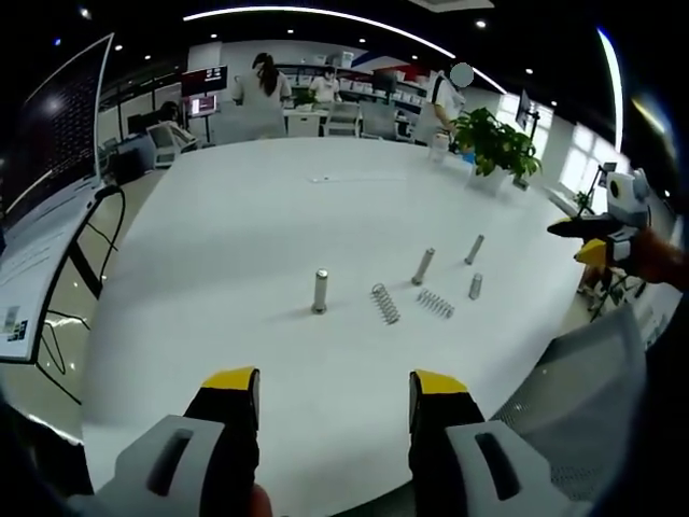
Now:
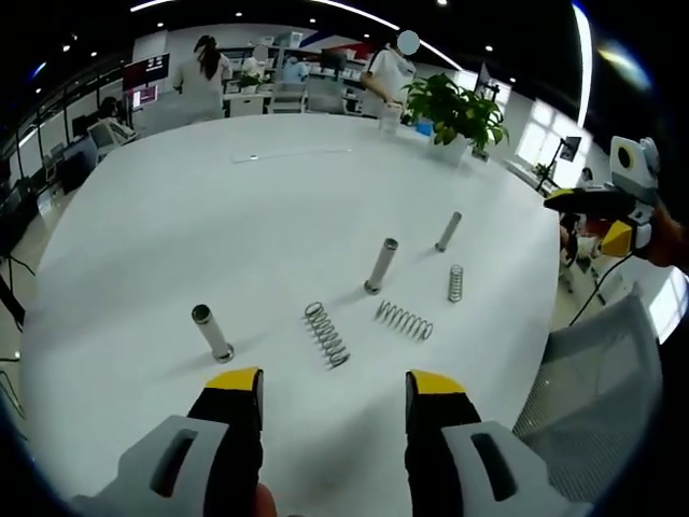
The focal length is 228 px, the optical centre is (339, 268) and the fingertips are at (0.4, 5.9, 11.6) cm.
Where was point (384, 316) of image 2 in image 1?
[423, 299]
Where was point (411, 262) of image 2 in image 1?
[445, 268]
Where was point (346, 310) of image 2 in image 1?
[396, 293]
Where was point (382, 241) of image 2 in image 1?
[425, 250]
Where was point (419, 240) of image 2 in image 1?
[453, 253]
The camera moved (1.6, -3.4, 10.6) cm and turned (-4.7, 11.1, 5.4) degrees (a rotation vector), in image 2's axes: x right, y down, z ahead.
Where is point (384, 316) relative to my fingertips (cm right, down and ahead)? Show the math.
Same point in image 1: (423, 299)
Lens distortion: small
With the camera's turn undone = (423, 299) rotated by (4.7, -11.1, -5.4) degrees = (377, 273)
Disparity in y = 273 − 316 = -43 px
Pixels from centre = 273 − 268 = 5 px
Depth = (focal length × move down − pixels from centre × move ahead) ÷ disparity = (228 × (-3.4) − 5 × 10.6) ÷ (-43) = (-775.2 − 53) ÷ (-43) = -828.2 ÷ (-43) = 19.3 cm
Right of the camera ≈ 4.0 cm
Down from the camera ≈ 4.1 cm
Offset = (right, down, depth) − fingertips = (4.0, 4.1, 19.3) − (0.4, 5.9, 11.6) = (3.6, -1.8, 7.7) cm
Between the fingers? no
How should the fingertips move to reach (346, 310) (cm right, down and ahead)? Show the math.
Same point in image 1: (396, 293)
Lens distortion: small
With the camera's turn undone = (396, 293) rotated by (4.7, -11.1, -5.4) degrees = (352, 270)
Disparity in y = 270 − 310 = -40 px
Pixels from centre = 270 − 268 = 2 px
Depth = (focal length × move down − pixels from centre × move ahead) ÷ disparity = (228 × (-3.4) − 2 × 10.6) ÷ (-40) = (-775.2 − 21.2) ÷ (-40) = -796.4 ÷ (-40) = 19.9 cm
Right of the camera = (x − centre x) × depth ÷ focal length = (346 − 339) × 19.9 ÷ 228 = 0.6 cm
Down from the camera = (y − centre y) × depth ÷ focal length = (310 − 268) × 19.9 ÷ 228 = 3.7 cm
Offset = (right, down, depth) − fingertips = (0.6, 3.7, 19.9) − (0.4, 5.9, 11.6) = (0.2, -2.2, 8.3) cm
Between the fingers? no
